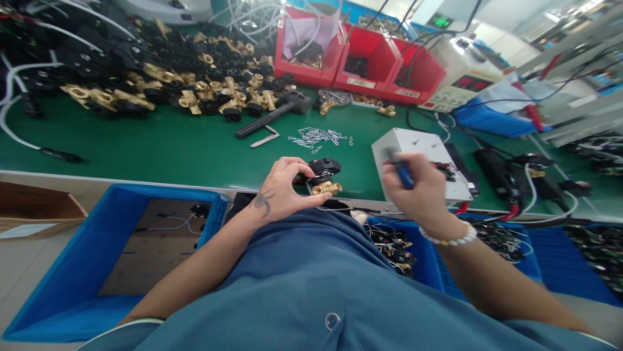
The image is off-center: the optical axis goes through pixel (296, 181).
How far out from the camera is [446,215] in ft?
0.608

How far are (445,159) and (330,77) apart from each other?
38.4 centimetres

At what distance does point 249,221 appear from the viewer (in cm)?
19.6

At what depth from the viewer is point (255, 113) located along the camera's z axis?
0.345m

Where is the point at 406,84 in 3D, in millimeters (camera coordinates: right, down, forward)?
(356, -417, 499)

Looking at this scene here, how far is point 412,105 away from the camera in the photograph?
0.520 meters

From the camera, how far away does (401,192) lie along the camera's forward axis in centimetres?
18.7

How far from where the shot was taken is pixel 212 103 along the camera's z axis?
0.315 metres

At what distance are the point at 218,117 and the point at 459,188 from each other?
50.5 cm

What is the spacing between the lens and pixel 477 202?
443 millimetres

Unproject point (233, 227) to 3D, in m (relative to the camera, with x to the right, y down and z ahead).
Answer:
(-0.081, 0.079, 0.197)

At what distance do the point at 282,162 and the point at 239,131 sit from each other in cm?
15.1

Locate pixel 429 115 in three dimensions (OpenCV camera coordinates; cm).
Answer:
(44.9, -29.4, 51.7)

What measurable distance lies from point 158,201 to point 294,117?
0.939 metres

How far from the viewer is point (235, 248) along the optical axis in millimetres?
202

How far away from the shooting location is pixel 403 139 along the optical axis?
1.024 feet

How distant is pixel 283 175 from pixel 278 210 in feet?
0.196
